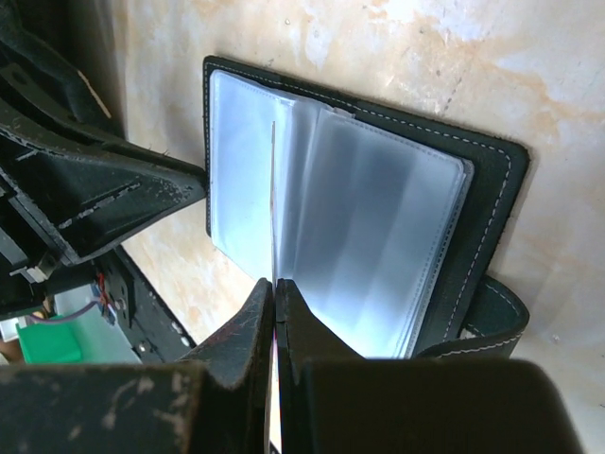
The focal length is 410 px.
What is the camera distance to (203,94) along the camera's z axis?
0.217m

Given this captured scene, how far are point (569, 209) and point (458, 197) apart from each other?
0.091 feet

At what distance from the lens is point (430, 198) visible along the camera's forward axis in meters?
0.129

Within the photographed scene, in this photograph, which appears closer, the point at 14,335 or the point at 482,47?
the point at 482,47

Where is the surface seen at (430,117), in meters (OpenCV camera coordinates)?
(0.040, -0.034, 0.130)

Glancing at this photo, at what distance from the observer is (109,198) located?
8.52 inches

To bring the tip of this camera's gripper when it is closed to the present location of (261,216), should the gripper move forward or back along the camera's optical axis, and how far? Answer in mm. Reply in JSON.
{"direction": "forward", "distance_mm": 44}

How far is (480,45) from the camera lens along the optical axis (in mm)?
114

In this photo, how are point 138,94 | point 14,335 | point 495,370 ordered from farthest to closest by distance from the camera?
point 14,335 > point 138,94 > point 495,370

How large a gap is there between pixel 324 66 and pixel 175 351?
29.5 centimetres

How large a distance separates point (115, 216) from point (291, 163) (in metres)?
0.116

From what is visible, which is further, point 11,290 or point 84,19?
point 11,290

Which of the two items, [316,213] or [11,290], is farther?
[11,290]

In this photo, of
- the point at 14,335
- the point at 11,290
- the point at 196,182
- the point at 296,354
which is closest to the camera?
the point at 296,354

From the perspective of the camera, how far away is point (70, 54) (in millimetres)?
355

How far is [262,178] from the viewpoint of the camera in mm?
184

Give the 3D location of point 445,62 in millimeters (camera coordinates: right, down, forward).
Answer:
(42, -49, 122)

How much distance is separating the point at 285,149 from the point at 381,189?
4.5cm

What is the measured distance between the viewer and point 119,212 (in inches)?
8.74

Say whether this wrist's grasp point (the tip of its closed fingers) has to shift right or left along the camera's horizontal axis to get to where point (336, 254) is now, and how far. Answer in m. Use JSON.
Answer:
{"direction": "right", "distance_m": 0.022}

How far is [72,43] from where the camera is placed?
0.357 m

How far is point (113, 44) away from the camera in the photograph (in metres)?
0.296

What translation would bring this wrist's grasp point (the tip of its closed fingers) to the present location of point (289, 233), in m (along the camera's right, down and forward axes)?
(0.003, -0.019, 0.030)

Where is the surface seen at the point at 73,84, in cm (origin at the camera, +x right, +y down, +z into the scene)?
(-16.8, -10.4, 29.2)

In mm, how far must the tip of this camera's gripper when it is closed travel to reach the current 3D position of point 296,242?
35

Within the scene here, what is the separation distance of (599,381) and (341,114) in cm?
11.2

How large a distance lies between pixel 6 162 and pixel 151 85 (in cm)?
10.5
